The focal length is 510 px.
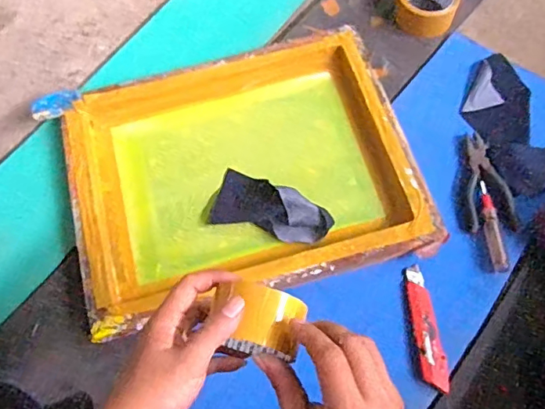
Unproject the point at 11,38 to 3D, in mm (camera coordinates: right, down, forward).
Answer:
(-444, -283, 869)

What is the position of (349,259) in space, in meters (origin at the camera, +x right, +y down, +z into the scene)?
(0.098, 0.070, 0.647)

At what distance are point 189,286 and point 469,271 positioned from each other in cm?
40.7

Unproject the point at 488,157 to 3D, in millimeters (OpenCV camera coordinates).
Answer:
(304, -67, 721)

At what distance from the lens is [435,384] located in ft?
1.972

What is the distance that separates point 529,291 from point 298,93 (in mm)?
419

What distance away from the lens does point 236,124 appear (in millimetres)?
769

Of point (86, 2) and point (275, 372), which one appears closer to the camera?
point (275, 372)

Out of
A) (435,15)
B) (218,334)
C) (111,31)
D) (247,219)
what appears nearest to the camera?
(218,334)

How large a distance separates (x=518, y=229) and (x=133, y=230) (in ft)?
1.703

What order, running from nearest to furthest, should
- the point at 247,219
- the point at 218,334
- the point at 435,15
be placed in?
the point at 218,334 < the point at 247,219 < the point at 435,15

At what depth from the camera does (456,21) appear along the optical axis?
0.820 metres

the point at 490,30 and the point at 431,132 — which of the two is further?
the point at 490,30

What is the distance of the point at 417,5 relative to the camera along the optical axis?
801 mm

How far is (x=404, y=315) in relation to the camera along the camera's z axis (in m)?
0.643

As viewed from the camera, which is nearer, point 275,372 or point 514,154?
point 275,372

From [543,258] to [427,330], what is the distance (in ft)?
0.598

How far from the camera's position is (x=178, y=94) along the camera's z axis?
0.771 m

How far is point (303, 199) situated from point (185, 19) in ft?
1.275

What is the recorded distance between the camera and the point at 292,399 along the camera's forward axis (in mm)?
392

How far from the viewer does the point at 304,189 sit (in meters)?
0.735

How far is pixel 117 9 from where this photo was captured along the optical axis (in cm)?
89.0

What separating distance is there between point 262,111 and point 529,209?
39.7 cm
